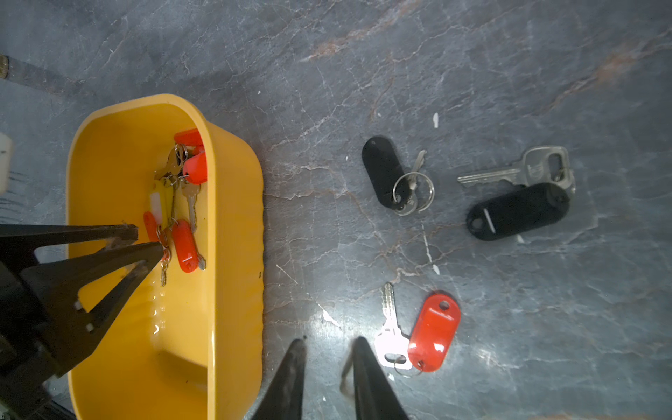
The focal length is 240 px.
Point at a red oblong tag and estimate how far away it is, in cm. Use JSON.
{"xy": [437, 324], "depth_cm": 15.0}
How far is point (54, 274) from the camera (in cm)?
13.4
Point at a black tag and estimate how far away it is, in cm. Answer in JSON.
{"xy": [379, 156], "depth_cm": 16.2}
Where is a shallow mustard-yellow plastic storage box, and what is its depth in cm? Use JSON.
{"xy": [173, 363], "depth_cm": 24.1}
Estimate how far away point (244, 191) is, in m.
0.167
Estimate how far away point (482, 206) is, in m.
0.142
